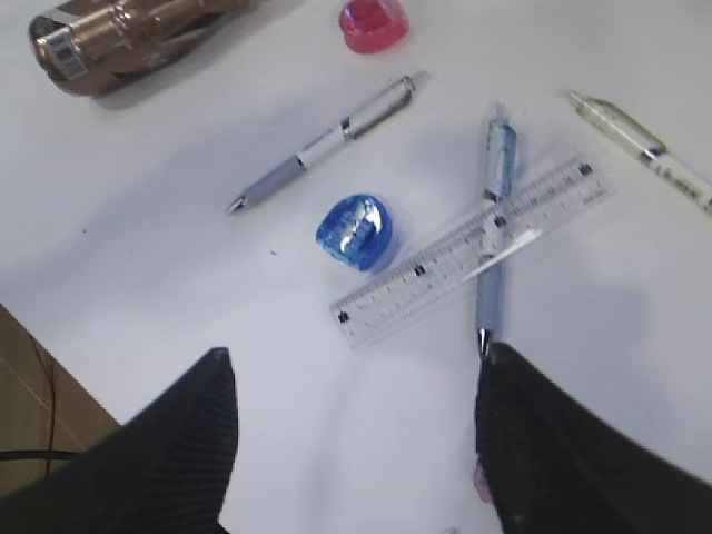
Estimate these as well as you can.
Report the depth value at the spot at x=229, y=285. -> I'd estimate 32.7 cm.
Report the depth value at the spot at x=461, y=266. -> I'd estimate 29.2 cm.
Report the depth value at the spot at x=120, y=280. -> I'd estimate 34.6 cm.
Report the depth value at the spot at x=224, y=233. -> I'd estimate 33.9 cm.
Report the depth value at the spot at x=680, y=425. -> I'd estimate 25.0 cm.
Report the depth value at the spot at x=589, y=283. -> I'd estimate 27.9 cm.
